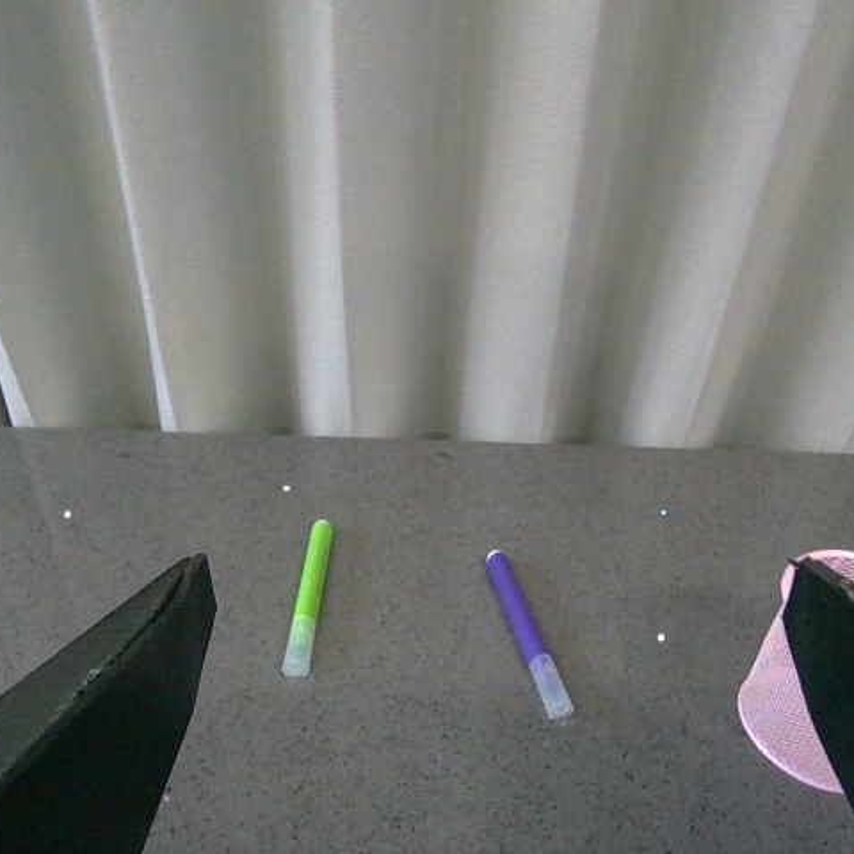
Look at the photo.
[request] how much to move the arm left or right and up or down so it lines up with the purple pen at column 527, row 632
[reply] right 5.6cm / down 26.8cm
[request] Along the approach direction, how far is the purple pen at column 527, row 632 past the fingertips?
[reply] 25.5cm
